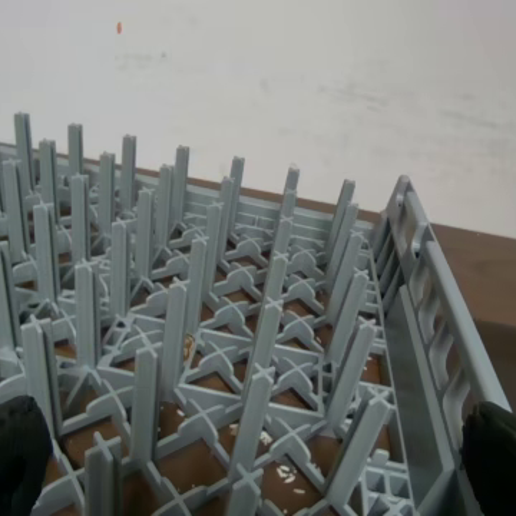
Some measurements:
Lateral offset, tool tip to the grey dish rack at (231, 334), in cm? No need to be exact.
left by 2
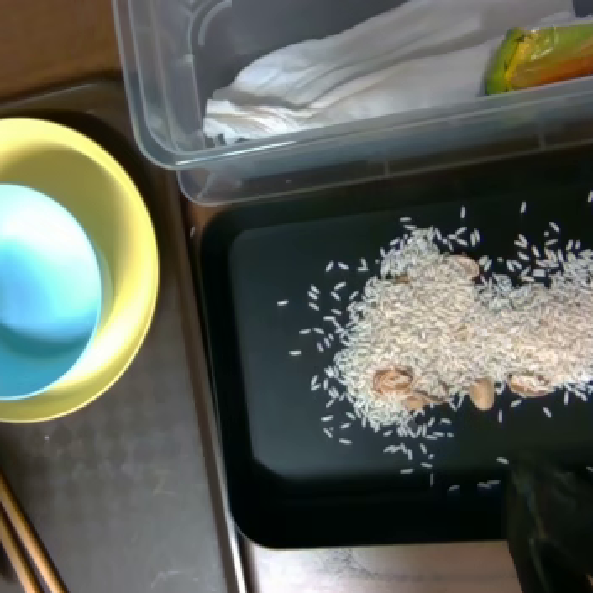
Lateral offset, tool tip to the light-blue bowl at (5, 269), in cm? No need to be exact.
left by 14
